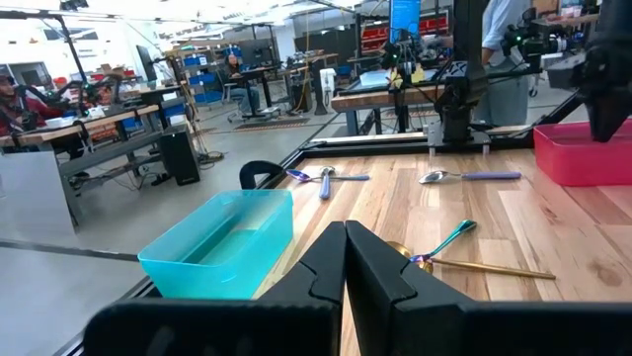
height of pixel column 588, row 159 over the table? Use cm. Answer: 4.5 centimeters.
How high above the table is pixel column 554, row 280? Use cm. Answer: 0.0 centimeters.
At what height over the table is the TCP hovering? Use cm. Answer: 18.9 centimeters.
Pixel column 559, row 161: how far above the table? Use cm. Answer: 4.2 centimeters.
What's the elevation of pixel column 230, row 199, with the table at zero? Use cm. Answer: 5.2 centimeters.
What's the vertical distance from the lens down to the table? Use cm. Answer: 24.9 centimeters.
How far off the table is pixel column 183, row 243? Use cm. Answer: 3.8 centimeters.
